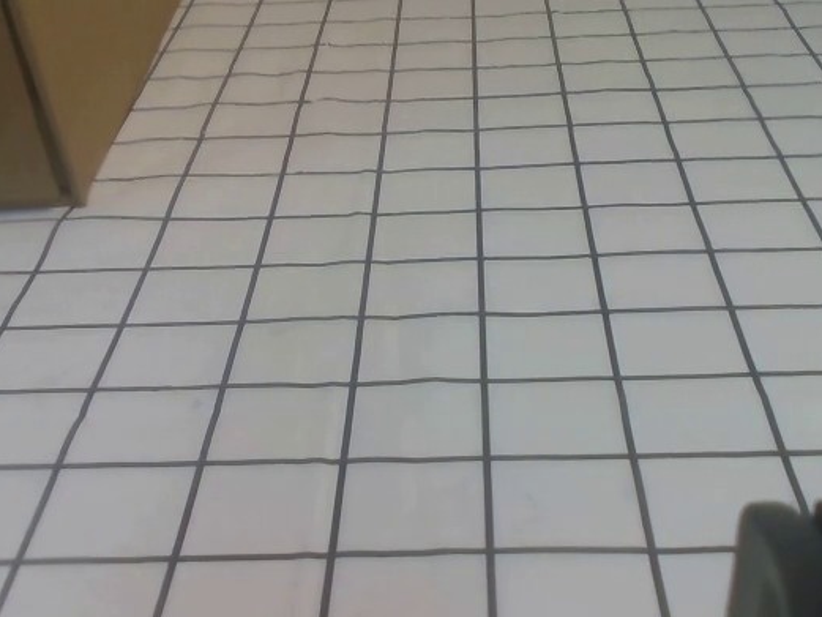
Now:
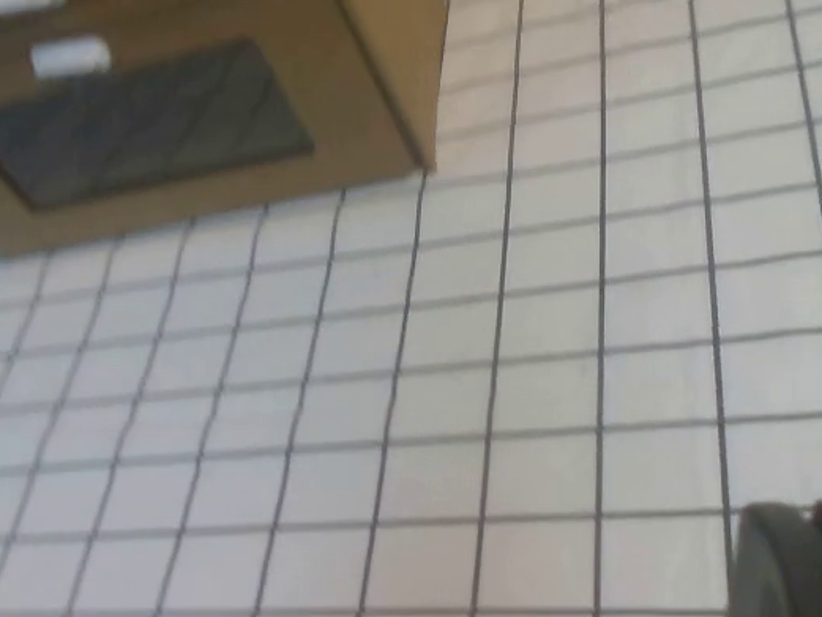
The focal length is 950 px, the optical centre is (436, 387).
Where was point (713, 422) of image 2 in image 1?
[335, 461]
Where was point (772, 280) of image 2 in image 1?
[422, 334]
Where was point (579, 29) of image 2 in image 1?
[274, 114]
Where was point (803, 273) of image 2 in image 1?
[453, 330]
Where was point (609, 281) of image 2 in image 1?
[250, 322]
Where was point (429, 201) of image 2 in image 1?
[67, 231]
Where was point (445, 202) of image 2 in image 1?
[85, 234]
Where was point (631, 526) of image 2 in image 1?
[211, 569]
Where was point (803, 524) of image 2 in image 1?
on the gripper
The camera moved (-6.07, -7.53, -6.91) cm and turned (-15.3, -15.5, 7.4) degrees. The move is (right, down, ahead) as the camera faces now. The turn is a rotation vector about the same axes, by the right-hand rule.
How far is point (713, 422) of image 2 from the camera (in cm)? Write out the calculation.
Match in image 1: (335, 461)
Lens distortion: small
With the camera's turn undone = (335, 461) rotated by (15.3, 15.5, -7.4) degrees = (589, 199)
Disparity in y = 199 − 422 = -223 px
Pixels from centre = 199 − 387 = -188 px
Depth = (focal length × move down − pixels from centre × move ahead) / disparity = (950 × (-7.53) − (-188) × (-6.91)) / (-223) = (-7153.5 − 1299.08) / (-223) = -8452.58 / (-223) = 37.9 cm
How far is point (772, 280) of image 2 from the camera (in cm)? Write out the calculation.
Match in image 1: (422, 334)
Lens distortion: small
With the camera's turn undone = (422, 334) rotated by (15.3, 15.5, -7.4) degrees = (667, 47)
Disparity in y = 47 − 280 = -233 px
Pixels from centre = 47 − 387 = -340 px
Depth = (focal length × move down − pixels from centre × move ahead) / disparity = (950 × (-7.53) − (-340) × (-6.91)) / (-233) = (-7153.5 − 2349.4) / (-233) = -9502.9 / (-233) = 40.8 cm
